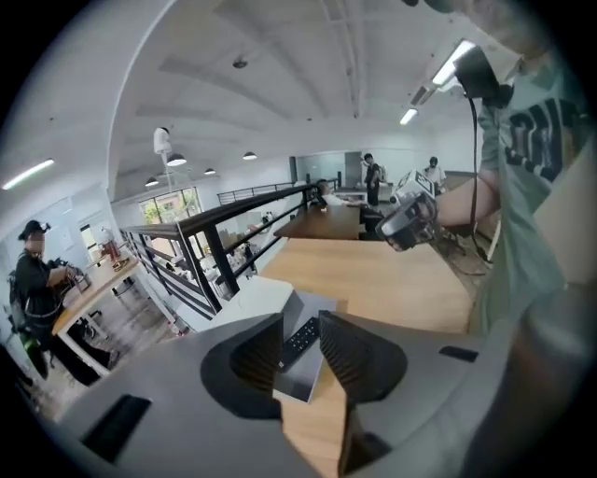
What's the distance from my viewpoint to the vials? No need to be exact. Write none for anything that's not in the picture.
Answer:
none
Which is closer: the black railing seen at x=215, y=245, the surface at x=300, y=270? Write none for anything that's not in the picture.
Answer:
The surface at x=300, y=270
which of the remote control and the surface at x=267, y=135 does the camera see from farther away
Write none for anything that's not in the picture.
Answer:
The surface at x=267, y=135
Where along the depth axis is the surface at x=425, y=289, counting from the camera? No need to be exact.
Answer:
Around 36 cm
